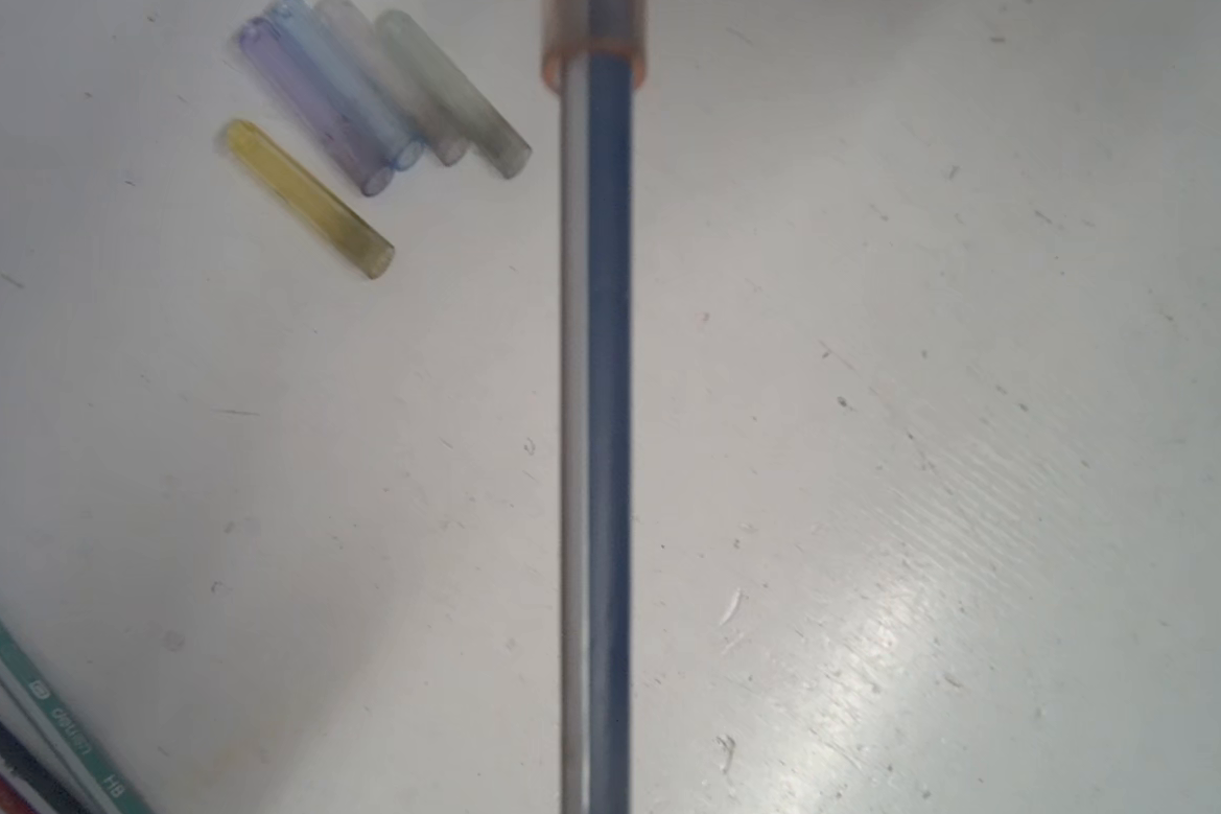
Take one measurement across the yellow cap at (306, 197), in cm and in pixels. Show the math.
Physical size ≈ 5.5 cm
Edges: (226, 126), (387, 269)
Apparent size = √((387 − 226)² + (269 − 126)²) = 215 px
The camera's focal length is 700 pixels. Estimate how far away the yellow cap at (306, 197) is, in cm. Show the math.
Distance from the camera = focal length × physical size ÷ apparent size = 700 × 5.5 ÷ 215 = 17.9 cm
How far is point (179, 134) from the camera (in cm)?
18.3
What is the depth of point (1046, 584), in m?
0.207
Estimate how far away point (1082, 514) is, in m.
0.210
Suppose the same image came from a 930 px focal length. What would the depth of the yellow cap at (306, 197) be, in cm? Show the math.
Distance from the camera = focal length × physical size ÷ apparent size = 930 × 5.5 ÷ 215 = 23.8 cm
